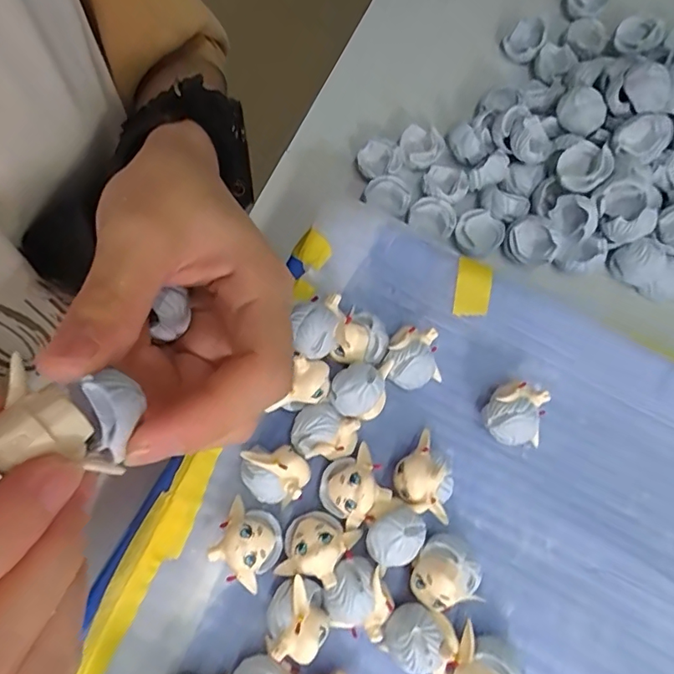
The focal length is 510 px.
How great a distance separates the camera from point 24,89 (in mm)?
192

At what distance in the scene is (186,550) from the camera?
20.7cm

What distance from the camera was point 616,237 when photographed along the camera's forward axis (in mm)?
247

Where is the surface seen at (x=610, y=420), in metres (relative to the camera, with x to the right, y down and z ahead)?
(0.127, 0.039, 0.235)

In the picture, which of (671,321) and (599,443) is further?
(671,321)

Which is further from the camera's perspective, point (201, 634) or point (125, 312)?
point (201, 634)

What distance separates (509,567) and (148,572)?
148 millimetres

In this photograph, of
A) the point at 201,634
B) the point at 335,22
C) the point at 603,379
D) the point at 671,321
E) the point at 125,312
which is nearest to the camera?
the point at 125,312

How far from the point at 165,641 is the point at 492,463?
156mm

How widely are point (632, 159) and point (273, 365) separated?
0.221 metres

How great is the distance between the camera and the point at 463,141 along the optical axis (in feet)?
0.873

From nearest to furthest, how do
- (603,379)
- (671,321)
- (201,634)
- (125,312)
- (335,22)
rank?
(125,312) → (201,634) → (603,379) → (671,321) → (335,22)

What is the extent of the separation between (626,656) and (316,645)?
0.126m

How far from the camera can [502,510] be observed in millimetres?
221

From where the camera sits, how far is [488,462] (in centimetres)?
22.7

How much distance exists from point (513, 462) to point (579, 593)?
58 mm

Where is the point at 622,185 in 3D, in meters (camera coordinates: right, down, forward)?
(0.133, -0.071, 0.235)

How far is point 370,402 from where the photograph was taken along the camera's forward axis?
8.48 inches

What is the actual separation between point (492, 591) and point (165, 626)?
135 millimetres

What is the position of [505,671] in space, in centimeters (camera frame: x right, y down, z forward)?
(6.2, 12.3, 18.6)

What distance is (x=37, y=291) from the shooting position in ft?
0.655

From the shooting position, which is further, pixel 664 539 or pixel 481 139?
pixel 481 139

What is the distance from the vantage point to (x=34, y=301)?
201 mm
